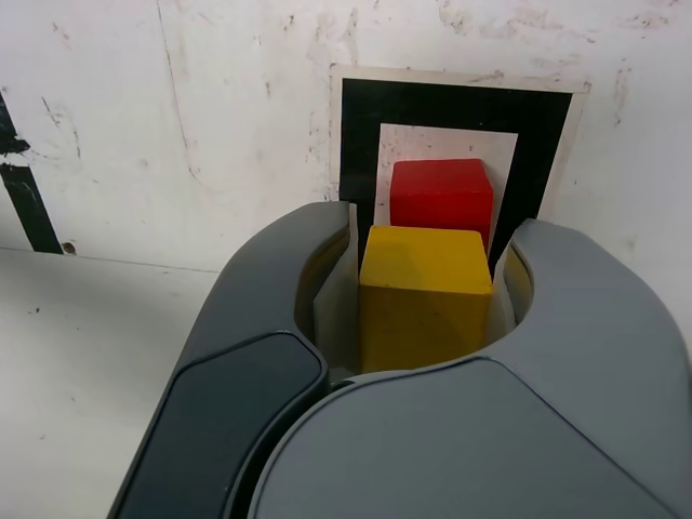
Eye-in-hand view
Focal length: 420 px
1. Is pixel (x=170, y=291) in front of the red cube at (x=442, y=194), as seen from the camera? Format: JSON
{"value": false}
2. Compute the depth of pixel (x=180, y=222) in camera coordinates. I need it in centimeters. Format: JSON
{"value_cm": 23.2}
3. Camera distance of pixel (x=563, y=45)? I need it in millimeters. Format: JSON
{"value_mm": 164}
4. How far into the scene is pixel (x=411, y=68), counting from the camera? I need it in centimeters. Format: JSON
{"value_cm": 17.6}
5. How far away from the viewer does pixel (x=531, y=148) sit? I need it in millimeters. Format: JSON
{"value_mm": 186}
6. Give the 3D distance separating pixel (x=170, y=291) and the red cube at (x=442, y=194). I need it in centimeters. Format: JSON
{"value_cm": 18.1}
